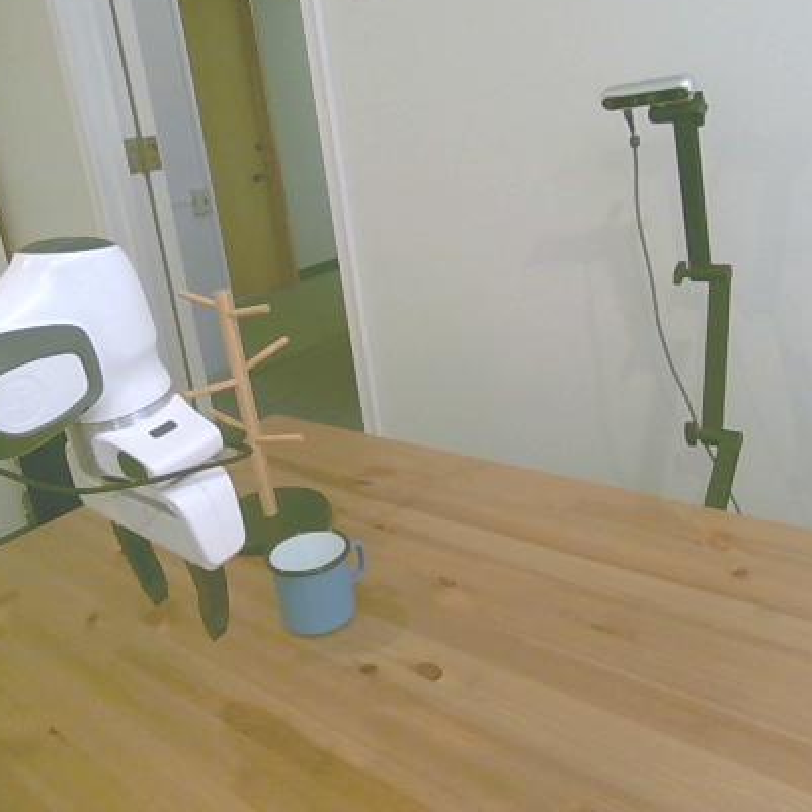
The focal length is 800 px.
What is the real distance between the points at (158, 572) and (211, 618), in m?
0.092
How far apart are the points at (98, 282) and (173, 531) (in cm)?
20.2
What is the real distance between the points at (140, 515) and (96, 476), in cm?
6.7
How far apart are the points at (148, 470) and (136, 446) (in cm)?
2.4
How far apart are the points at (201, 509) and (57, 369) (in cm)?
14.5
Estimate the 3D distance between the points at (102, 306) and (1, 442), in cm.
11.4
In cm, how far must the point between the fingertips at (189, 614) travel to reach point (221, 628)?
4.8
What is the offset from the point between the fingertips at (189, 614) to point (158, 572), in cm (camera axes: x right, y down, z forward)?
-3.3, -3.2, 1.9
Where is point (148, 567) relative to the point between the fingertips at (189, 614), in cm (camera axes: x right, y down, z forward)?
-3.9, -3.8, 1.0
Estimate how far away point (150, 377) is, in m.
0.611
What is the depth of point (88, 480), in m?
0.696
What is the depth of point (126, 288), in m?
0.587
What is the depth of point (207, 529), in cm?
59.2
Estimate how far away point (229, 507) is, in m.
0.606
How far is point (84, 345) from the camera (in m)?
0.550
